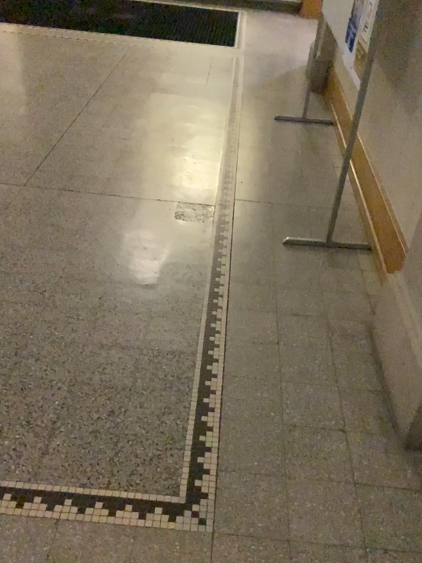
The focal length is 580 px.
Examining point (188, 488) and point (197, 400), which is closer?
point (188, 488)

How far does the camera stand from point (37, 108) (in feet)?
13.7

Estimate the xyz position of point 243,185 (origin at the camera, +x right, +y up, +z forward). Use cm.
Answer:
(19, 55, 334)

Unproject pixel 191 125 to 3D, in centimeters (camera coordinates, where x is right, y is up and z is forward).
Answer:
(-13, 109, 412)

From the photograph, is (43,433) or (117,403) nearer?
(43,433)

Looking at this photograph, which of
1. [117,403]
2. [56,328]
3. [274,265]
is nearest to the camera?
[117,403]

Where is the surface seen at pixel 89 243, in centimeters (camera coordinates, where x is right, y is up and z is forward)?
(-55, 17, 268)

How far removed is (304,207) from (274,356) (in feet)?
4.20

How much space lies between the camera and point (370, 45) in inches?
94.3

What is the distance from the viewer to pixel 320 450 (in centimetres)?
176

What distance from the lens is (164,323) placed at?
2233 mm

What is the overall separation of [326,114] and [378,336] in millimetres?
2855

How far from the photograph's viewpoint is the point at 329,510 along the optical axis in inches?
62.2

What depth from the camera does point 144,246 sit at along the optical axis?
270cm

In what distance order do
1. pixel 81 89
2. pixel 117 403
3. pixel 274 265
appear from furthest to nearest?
pixel 81 89 → pixel 274 265 → pixel 117 403

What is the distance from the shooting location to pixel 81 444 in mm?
1719

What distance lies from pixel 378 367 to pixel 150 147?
2236 mm

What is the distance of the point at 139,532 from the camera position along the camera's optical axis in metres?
1.49

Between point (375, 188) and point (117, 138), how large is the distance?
177 cm

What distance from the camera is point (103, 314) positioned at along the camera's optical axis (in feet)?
7.37

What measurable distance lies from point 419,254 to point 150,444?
1050 millimetres

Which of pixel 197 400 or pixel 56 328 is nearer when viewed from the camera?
pixel 197 400

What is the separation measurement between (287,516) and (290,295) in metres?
1.08
